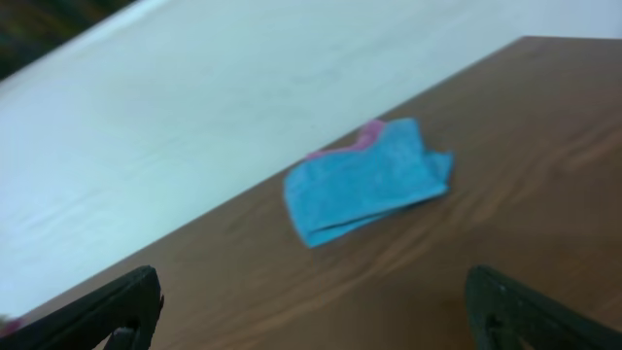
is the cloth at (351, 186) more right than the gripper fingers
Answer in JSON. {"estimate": true}
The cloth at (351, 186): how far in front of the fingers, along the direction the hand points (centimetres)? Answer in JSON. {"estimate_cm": 30.8}
